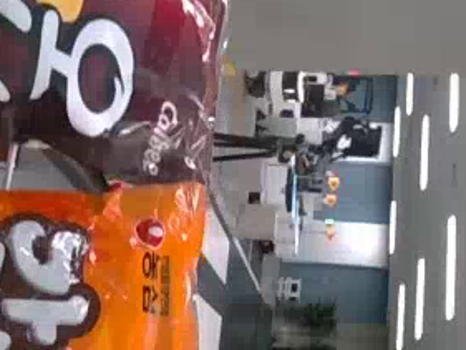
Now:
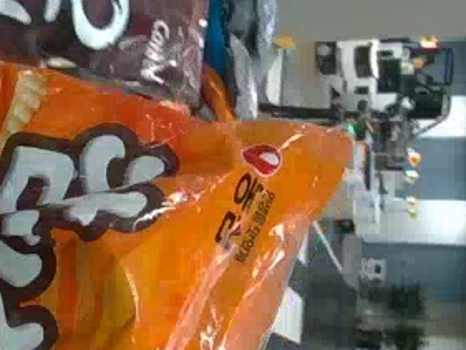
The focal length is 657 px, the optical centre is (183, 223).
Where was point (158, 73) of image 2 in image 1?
[160, 165]
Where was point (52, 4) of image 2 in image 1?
[41, 80]
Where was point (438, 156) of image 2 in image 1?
[355, 180]
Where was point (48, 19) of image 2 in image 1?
[33, 97]
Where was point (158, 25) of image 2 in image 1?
[165, 108]
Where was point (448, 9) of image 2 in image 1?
[386, 47]
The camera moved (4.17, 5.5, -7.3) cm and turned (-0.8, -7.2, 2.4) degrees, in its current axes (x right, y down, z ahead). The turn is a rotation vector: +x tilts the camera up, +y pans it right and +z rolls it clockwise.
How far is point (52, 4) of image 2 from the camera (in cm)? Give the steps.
In image 1: (41, 80)
Lens distortion: small
Corrected for the turn = (41, 80) rotated by (0.8, 7.2, -2.4) degrees = (119, 78)
Parallax in y = 78 - 4 = 74 px
Pixels from centre = 78 - 223 = -145 px
Depth = (focal length * move down - pixels from centre * move ahead) / parallax = (657 * 5.5 - (-145) * (-7.3)) / 74 = (3613.5 - 1058.5) / 74 = 2555 / 74 = 34.5 cm
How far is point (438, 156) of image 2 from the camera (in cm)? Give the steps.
In image 1: (355, 180)
Lens distortion: small
Corrected for the turn = (355, 180) rotated by (0.8, 7.2, -2.4) degrees = (445, 159)
Parallax in x = 445 - 438 = 7 px, too small to triangulate
Depth by eye ~ 798.2 cm
